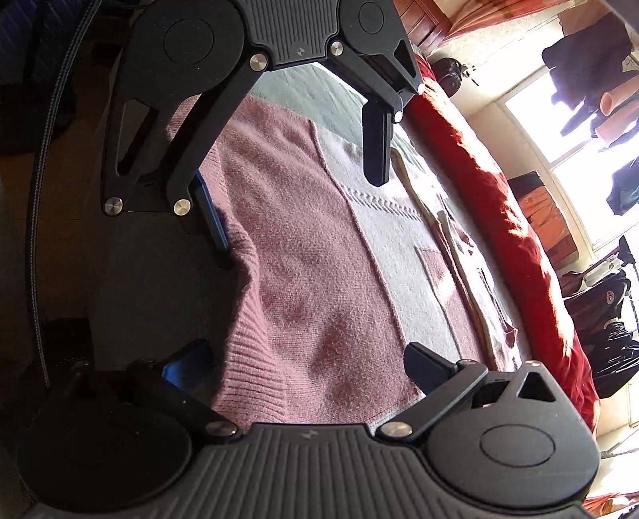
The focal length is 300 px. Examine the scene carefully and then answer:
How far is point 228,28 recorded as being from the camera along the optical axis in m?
0.077

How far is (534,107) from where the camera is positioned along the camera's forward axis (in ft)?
5.599

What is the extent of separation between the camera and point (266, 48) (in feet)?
0.296

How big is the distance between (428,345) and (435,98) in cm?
97.3

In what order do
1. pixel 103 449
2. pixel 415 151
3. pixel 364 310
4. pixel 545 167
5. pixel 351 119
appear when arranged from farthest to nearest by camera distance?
pixel 545 167, pixel 415 151, pixel 351 119, pixel 364 310, pixel 103 449

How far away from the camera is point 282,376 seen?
0.150m

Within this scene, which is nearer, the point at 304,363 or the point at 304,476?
the point at 304,476

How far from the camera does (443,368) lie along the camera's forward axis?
0.330ft

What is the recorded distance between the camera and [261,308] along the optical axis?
0.161 meters

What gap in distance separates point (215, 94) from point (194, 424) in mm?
106

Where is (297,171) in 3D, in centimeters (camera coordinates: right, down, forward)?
(-1.0, -8.6, 24.0)

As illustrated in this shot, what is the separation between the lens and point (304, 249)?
0.672 feet

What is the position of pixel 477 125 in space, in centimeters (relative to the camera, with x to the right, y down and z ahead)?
(145.8, -129.4, 206.6)

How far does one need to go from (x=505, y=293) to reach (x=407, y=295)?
53.1 cm

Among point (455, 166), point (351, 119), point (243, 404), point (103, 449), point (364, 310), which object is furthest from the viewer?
point (455, 166)

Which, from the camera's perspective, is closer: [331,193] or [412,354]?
[412,354]

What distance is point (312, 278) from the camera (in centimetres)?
19.7

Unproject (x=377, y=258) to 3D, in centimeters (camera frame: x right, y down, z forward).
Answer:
(5.9, -1.4, 25.9)

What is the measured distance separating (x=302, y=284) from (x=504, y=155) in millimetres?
2555

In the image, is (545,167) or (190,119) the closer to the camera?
(190,119)

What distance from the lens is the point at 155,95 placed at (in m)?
0.076

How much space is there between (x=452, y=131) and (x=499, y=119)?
1901mm

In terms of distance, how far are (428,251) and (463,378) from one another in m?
0.288
